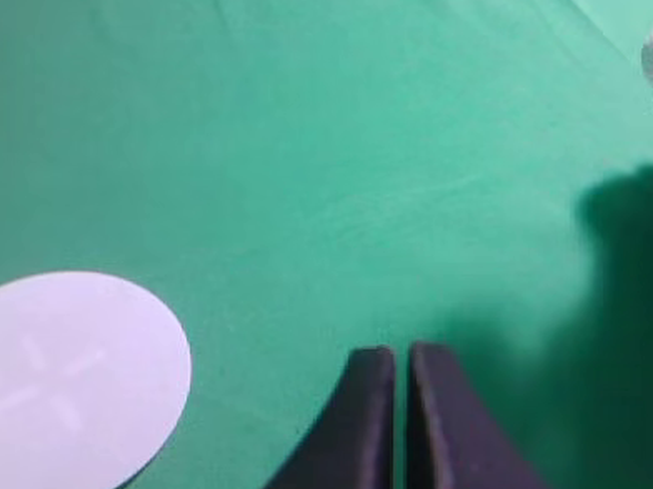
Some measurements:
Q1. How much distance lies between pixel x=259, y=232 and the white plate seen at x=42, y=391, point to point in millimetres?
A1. 124

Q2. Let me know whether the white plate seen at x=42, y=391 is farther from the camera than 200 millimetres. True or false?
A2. true

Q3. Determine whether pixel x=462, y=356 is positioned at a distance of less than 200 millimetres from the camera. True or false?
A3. false

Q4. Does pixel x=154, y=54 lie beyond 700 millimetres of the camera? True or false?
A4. false

